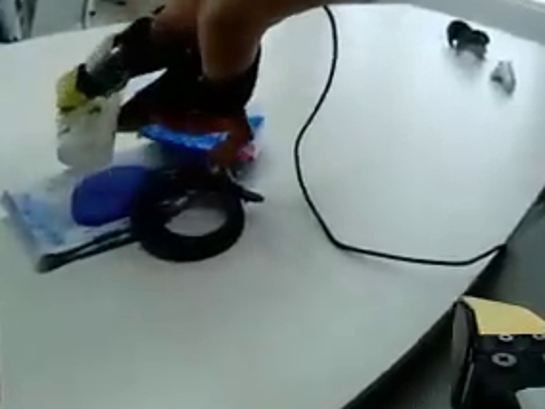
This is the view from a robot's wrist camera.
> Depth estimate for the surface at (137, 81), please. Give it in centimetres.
Approximately 67.9 cm
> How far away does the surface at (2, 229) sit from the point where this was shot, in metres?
Approximately 0.329 m
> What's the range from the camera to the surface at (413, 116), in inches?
Approximately 24.6 in
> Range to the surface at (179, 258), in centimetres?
Approximately 33.0 cm
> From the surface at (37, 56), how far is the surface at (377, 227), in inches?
Approximately 34.2 in
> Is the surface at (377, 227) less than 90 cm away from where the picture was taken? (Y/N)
Y
